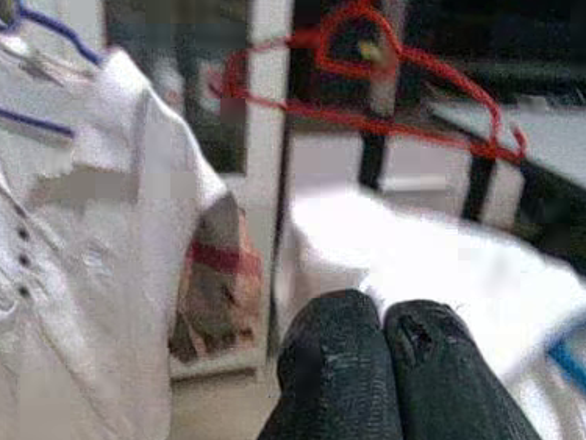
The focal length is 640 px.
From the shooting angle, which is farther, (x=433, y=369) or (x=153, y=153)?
(x=153, y=153)

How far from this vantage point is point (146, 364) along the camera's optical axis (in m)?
0.52

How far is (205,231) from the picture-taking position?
17.98 inches

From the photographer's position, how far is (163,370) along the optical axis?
52.8 cm

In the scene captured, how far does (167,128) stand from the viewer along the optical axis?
1.432 feet

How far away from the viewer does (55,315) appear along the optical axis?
538mm

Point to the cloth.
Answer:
(430, 250)

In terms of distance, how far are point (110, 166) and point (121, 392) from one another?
0.692ft

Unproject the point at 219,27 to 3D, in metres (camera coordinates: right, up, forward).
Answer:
(-0.108, 0.286, 0.981)

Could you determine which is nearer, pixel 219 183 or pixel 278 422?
pixel 278 422

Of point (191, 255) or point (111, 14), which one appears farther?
point (111, 14)

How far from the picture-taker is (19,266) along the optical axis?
0.53m

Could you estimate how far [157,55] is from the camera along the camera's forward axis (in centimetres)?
96.1

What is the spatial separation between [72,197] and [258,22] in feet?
1.90

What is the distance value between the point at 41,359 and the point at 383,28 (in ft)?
1.36

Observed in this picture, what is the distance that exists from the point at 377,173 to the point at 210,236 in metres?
0.23

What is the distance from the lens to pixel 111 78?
17.08 inches

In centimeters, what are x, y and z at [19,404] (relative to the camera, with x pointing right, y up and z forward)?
(-24.8, -16.9, 57.4)
